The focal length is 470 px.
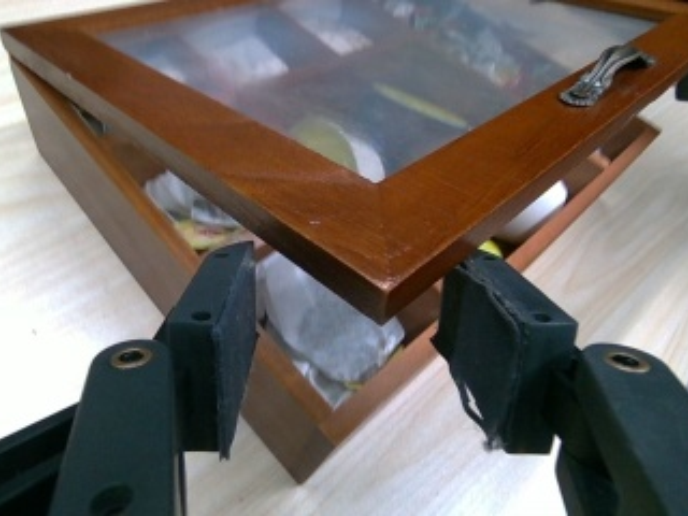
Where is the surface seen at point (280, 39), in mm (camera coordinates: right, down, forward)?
(-29, -99, 210)

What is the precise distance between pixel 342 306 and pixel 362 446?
2.13 inches

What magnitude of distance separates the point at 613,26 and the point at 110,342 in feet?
0.897

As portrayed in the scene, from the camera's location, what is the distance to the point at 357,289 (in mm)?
79

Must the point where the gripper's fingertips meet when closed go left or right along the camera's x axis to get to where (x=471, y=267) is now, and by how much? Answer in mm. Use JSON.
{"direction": "right", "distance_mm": 23}

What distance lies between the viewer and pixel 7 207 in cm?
19.2

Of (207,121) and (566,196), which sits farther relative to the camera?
(566,196)

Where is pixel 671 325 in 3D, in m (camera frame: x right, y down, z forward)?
(0.169, 0.035, 0.252)

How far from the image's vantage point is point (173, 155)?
0.107m

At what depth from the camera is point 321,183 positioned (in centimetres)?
9.6

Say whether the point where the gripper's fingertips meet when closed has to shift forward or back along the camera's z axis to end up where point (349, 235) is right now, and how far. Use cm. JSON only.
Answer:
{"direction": "back", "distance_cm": 2.9}

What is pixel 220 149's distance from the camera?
10.4 cm

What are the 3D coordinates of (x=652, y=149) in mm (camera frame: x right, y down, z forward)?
(229, -81, 362)

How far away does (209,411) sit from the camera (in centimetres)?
7.5

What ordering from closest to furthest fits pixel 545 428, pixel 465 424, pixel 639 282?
1. pixel 545 428
2. pixel 465 424
3. pixel 639 282

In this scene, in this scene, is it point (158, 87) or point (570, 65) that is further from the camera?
point (570, 65)

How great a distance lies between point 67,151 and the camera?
0.174 meters

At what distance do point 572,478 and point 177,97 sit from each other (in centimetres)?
13.1

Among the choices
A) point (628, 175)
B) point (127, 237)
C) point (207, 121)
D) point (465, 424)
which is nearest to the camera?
point (207, 121)

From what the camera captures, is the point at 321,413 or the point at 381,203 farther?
the point at 321,413

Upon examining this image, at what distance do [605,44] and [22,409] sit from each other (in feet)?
0.916

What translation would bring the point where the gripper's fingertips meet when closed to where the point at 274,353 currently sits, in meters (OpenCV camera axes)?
(-0.021, 0.019, 0.013)

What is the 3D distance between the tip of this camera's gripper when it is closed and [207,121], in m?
0.057

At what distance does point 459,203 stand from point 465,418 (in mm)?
125

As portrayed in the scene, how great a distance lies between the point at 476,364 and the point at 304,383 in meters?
0.054

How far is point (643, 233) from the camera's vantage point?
296mm

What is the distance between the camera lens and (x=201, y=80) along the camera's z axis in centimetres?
17.1
